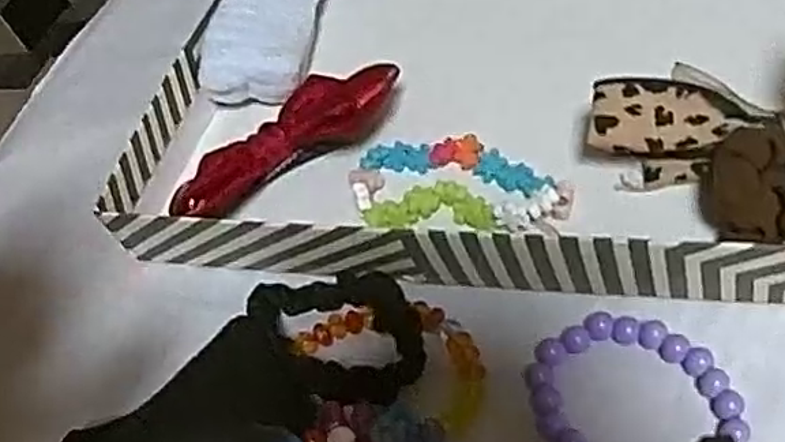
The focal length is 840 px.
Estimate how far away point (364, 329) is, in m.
0.30
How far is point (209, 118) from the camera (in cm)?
39.7
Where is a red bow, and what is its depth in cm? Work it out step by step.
Location: (330, 112)
Endpoints: (173, 196), (399, 71)
Apparent size = √((399 − 173)² + (196 − 71)²) = 258 px
Real size ≈ 10.6 cm
Depth = focal length × real size ÷ apparent size = 840 × 10.6 ÷ 258 = 34.5 cm
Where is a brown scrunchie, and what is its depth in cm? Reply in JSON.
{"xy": [769, 186], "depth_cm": 27.1}
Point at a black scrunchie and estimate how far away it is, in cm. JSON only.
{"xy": [345, 384], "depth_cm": 27.9}
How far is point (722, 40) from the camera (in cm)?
34.5
